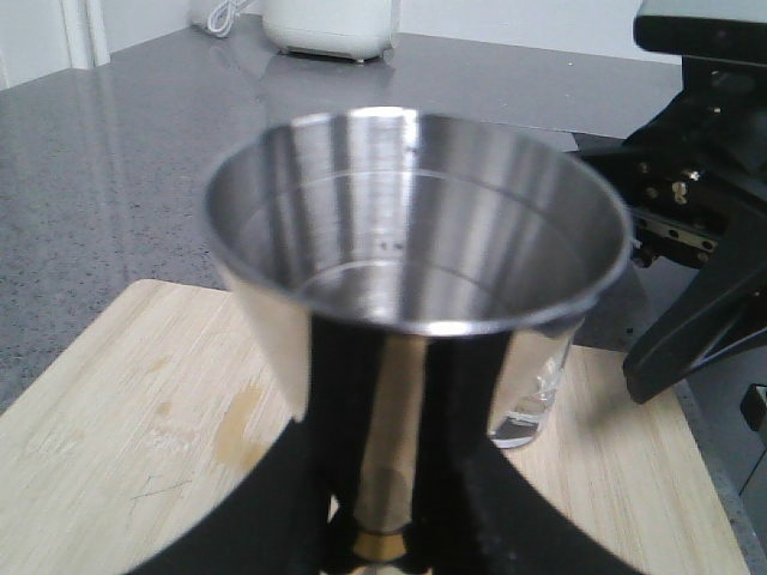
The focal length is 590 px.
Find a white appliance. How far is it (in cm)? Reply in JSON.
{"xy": [342, 29], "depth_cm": 89.8}
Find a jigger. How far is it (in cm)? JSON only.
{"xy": [398, 248], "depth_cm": 11.3}
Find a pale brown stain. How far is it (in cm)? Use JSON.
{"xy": [235, 452], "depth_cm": 22.8}
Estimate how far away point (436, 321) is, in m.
0.114
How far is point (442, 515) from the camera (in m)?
0.074
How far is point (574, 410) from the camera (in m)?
0.265
